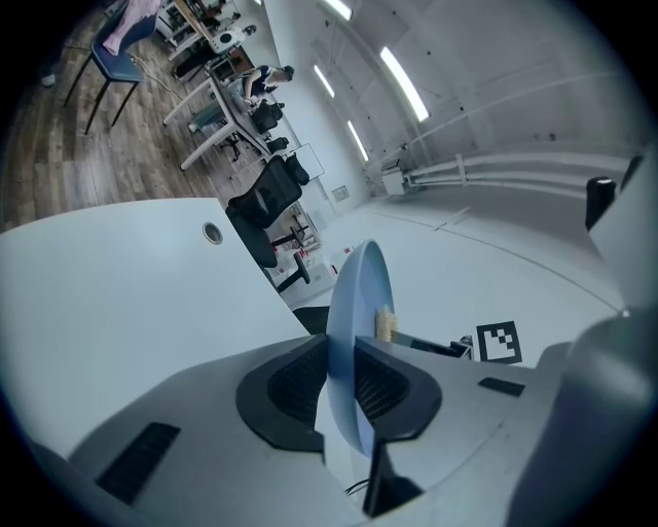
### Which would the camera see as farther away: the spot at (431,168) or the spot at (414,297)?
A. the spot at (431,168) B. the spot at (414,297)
A.

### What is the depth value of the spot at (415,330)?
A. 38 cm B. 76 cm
B.

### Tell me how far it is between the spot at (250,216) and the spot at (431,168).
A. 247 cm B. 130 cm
A.

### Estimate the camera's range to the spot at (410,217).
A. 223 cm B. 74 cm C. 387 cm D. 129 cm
A.

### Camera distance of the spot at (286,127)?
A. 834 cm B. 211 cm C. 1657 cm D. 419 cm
D.

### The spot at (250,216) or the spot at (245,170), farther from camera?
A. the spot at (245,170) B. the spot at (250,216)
A.

